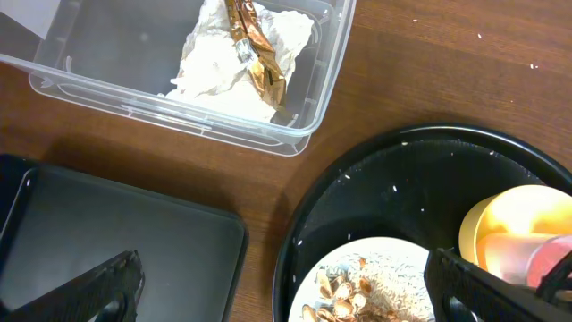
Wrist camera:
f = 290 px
Prompt: At what distance from the camera does point [17, 73] appear?
Response: 0.332 m from the camera.

Prompt: At what distance from the camera does point [131, 205] appear?
Response: 0.311 m from the camera.

Prompt: At what distance from the camera does point [394, 266] appear?
Response: 0.301 m from the camera.

Prompt: At what distance from the camera does point [341, 26] appear?
Response: 0.304 m from the camera.

Prompt: At what distance from the camera does point [83, 132] appear?
Response: 0.324 m from the camera.

